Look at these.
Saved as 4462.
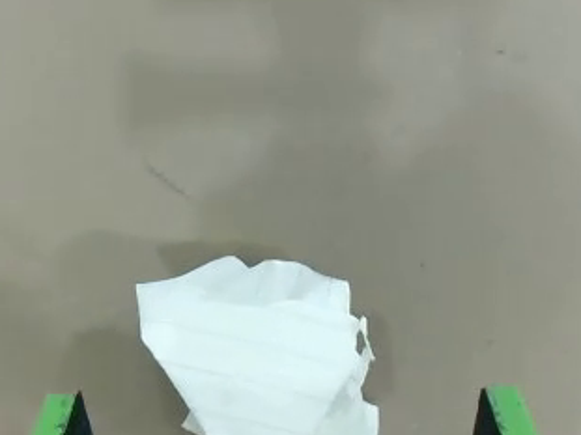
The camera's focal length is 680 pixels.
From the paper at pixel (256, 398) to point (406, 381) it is 54 mm.
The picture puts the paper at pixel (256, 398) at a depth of 124 mm.
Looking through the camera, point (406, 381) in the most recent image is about 165 mm away.
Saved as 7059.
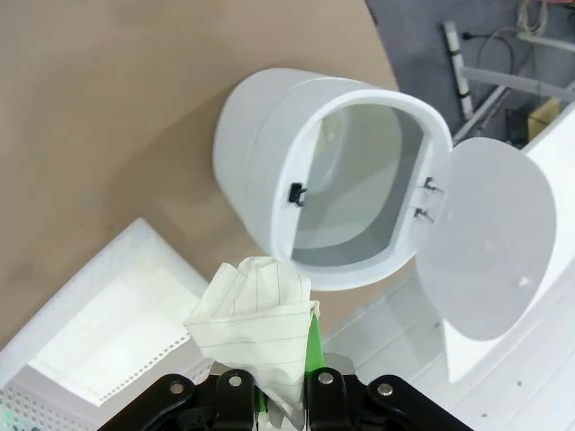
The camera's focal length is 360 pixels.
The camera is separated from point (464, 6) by 1348 mm.
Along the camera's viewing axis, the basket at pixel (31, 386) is 314 mm out.
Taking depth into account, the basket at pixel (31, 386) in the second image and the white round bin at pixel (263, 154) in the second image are 380 mm apart.
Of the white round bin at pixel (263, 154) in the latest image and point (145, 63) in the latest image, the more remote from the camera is point (145, 63) in the latest image.
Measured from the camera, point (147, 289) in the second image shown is 324 mm away.
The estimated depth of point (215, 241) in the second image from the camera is 343 mm.
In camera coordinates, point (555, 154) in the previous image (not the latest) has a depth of 152 mm.
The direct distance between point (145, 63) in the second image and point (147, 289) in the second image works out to 202 mm.
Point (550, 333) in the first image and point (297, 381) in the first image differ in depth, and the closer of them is point (297, 381) in the first image.
